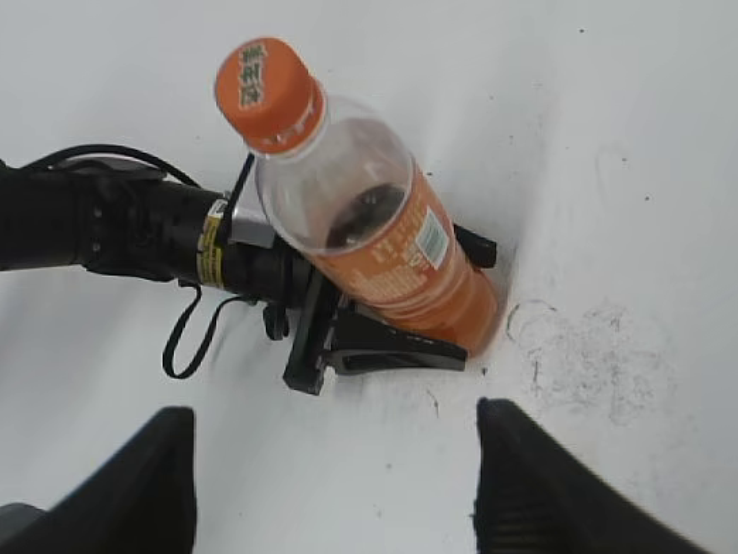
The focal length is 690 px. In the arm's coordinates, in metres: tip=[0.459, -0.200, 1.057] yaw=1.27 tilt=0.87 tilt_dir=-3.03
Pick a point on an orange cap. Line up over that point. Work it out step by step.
Orange cap: pixel (269, 95)
Spot straight below the gripper: (561, 528)
Gap right in the picture ~ -0.036 m
Gap up in the picture ~ 0.113 m
Picture right, in the arm's axes = (cos(yaw), sin(yaw)) = (cos(1.27), sin(1.27)) = (0.296, 0.955)
Picture up, in the arm's axes = (-sin(yaw), cos(yaw)) = (-0.955, 0.296)
Move = gap right * picture right + gap up * picture up = -0.036 * (0.296, 0.955) + 0.113 * (-0.955, 0.296) = (-0.119, -0.001) m
Target = tip + move = (0.459, -0.200) + (-0.119, -0.001) = (0.340, -0.201) m
Length of the move = sqrt((-0.119)**2 + (-0.001)**2) = 0.119 m
Lined up to begin with (within 0.02 m)? 0.119 >= 0.02, so no
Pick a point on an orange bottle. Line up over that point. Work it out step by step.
Orange bottle: pixel (347, 197)
Spot straight below the gripper: (561, 528)
Gap right in the picture ~ -0.035 m
Gap up in the picture ~ 0.104 m
Picture right, in the arm's axes = (cos(yaw), sin(yaw)) = (cos(1.27), sin(1.27)) = (0.296, 0.955)
Picture up, in the arm's axes = (-sin(yaw), cos(yaw)) = (-0.955, 0.296)
Move = gap right * picture right + gap up * picture up = -0.035 * (0.296, 0.955) + 0.104 * (-0.955, 0.296) = (-0.110, -0.003) m
Target = tip + move = (0.459, -0.200) + (-0.110, -0.003) = (0.349, -0.203) m
Length of the move = sqrt((-0.110)**2 + (-0.003)**2) = 0.110 m
Lined up to begin with (within 0.02 m)? 0.110 >= 0.02, so no
